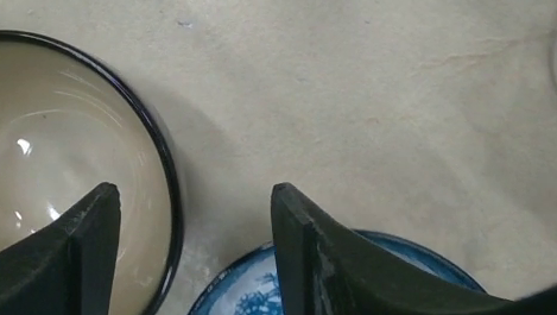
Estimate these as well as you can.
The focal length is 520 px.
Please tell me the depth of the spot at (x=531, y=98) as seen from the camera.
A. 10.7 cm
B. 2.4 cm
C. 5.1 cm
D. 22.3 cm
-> D.
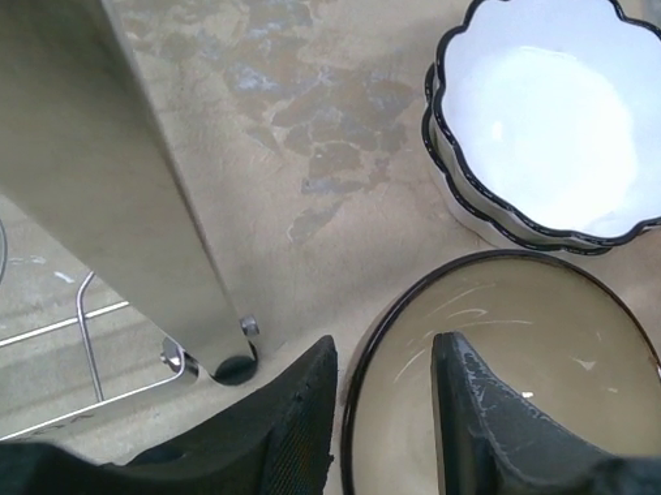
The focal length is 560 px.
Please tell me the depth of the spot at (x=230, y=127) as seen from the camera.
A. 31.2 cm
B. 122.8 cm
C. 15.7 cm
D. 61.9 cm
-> A.
